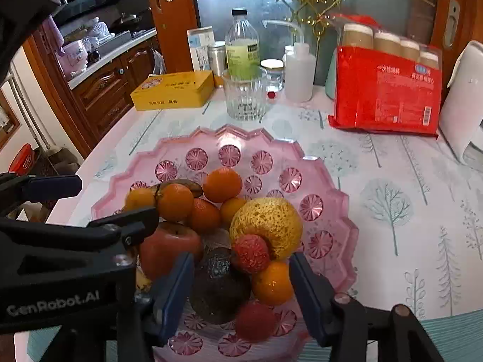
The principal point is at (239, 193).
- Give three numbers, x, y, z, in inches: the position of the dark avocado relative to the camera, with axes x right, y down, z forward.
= (-0.6, 2.9, 6.5)
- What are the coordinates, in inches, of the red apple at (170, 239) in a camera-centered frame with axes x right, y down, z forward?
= (-2.6, 1.5, 7.6)
